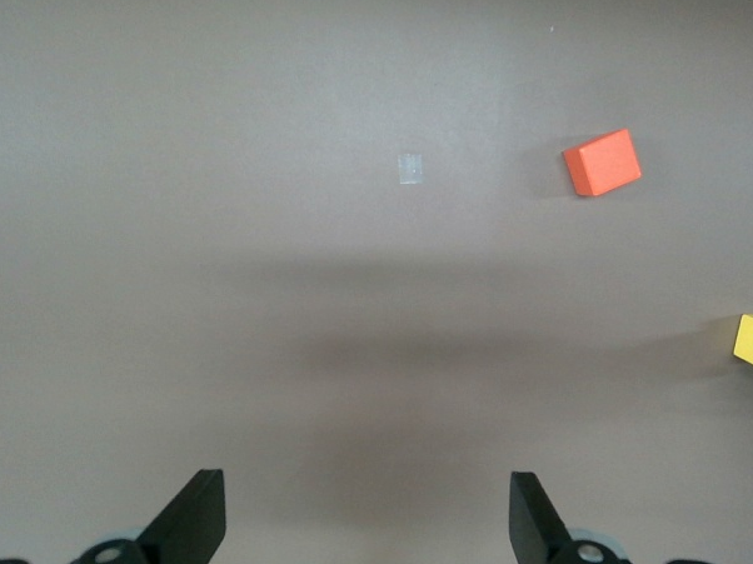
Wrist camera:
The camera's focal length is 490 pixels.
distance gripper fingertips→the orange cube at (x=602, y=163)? Looks like 41.4 centimetres.
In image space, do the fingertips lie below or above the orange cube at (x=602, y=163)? The fingertips appear below the orange cube at (x=602, y=163) in the frame.
